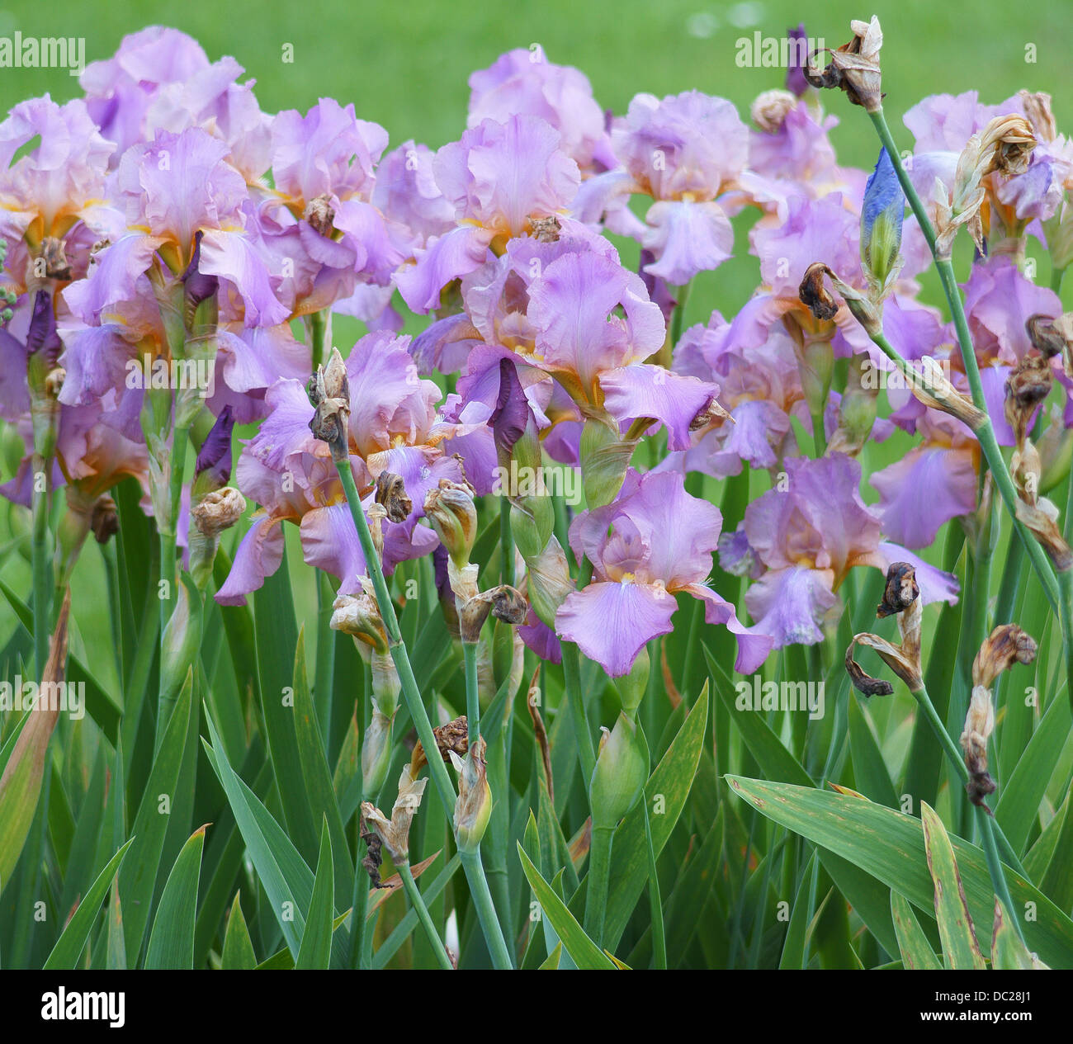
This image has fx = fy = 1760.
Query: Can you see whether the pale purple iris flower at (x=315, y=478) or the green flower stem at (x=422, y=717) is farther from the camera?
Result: That would be the pale purple iris flower.
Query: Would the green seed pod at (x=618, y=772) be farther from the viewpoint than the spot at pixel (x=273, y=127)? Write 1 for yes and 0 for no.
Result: 0
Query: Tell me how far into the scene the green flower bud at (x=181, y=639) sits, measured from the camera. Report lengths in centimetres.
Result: Roughly 81.1 cm from the viewpoint.
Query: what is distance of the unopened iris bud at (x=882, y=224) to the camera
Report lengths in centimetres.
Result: Estimated at 72.0 cm.
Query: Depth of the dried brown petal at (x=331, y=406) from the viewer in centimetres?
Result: Estimated at 65.5 cm.
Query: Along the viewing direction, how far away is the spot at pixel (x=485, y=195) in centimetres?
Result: Maybe 86.6 cm.
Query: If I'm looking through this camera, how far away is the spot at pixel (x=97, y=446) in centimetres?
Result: Approximately 93.4 cm.
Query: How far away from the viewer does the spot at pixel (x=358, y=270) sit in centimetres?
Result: 94.4 cm.
